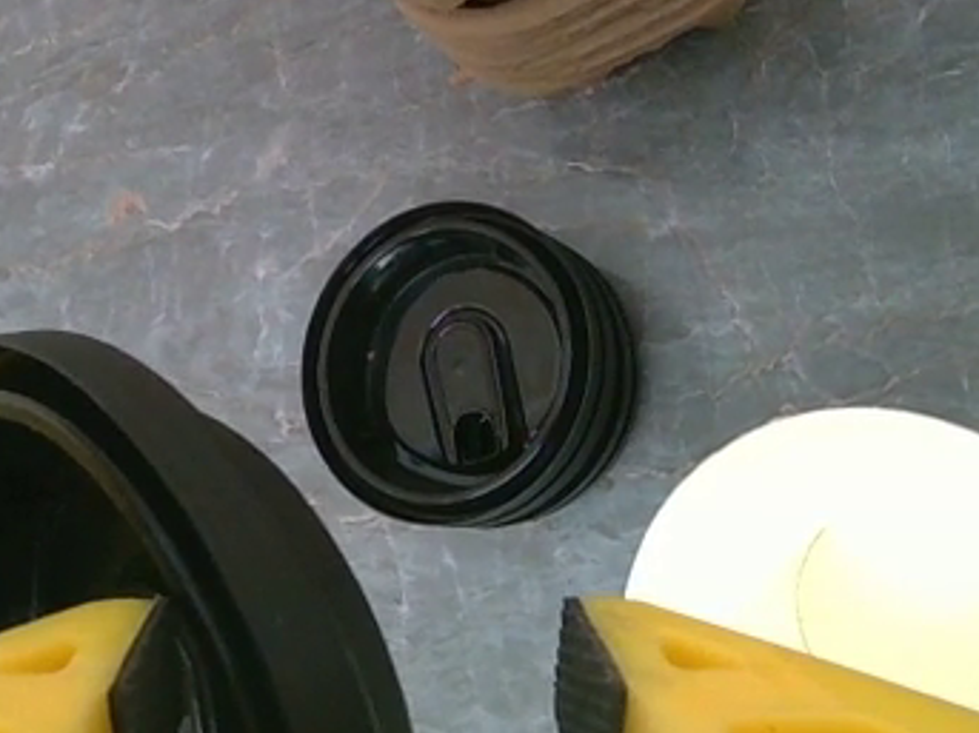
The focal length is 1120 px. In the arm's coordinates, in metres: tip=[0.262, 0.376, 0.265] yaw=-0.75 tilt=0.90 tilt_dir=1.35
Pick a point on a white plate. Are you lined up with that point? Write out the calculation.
White plate: pixel (909, 580)
Where the gripper would land if it went straight down: (367, 646)
Offset right in the image ~ 0.011 m
Offset up in the image ~ 0.002 m
Image right, in the arm's axes = (cos(yaw), sin(yaw)) = (cos(-0.75), sin(-0.75)) = (0.732, -0.682)
Image up, in the arm's axes = (-sin(yaw), cos(yaw)) = (0.682, 0.732)
Move = offset right * image right + offset up * image up = 0.011 * (0.732, -0.682) + 0.002 * (0.682, 0.732) = (0.009, -0.006) m
New position = tip + move = (0.262, 0.376) + (0.009, -0.006) = (0.271, 0.370) m
Length of the move = sqrt(0.009**2 + (-0.006)**2) = 0.011 m
Lined up (within 0.02 m)? 0.011 < 0.02, so yes
